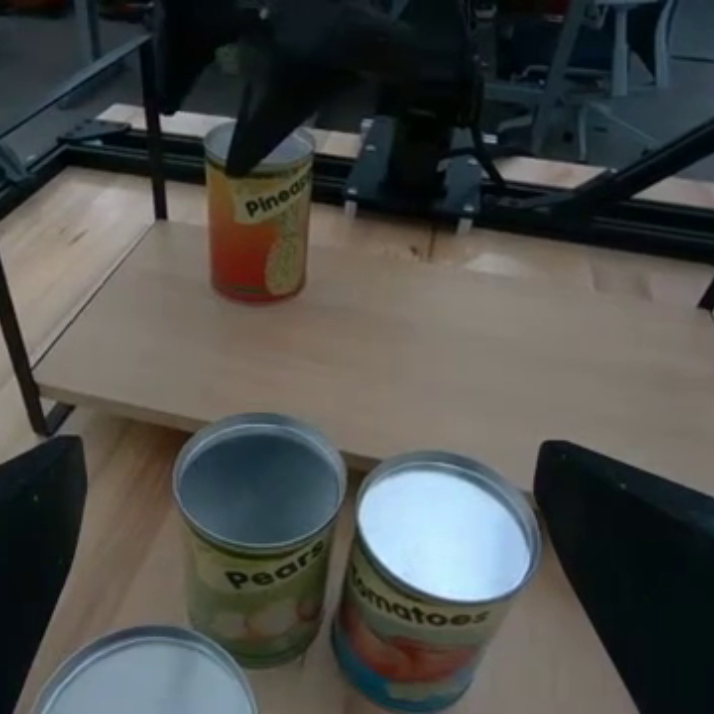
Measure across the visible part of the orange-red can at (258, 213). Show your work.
Physical size ≈ 6.2 cm
Edge pixels: (209, 213), (308, 213)
Size in pixels = 308 - 209 = 99 px
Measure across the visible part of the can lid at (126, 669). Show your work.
Physical size ≈ 5.6 cm
Edge pixels: (58, 669), (238, 669)
Size in pixels = 238 - 58 = 180 px
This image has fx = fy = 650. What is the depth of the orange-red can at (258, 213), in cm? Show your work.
Distance from the camera = focal length × physical size / size in pixels = 650 × 6.2 / 99 = 40.7 cm
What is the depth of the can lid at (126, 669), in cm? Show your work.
Distance from the camera = focal length × physical size / size in pixels = 650 × 5.6 / 180 = 20.2 cm
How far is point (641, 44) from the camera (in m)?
2.755
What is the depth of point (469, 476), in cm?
26.0
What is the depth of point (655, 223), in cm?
61.6
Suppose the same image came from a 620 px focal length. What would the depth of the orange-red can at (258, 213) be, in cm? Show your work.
Distance from the camera = focal length × physical size / size in pixels = 620 × 6.2 / 99 = 38.8 cm
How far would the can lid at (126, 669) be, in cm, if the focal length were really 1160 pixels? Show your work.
Distance from the camera = focal length × physical size / size in pixels = 1160 × 5.6 / 180 = 36.1 cm
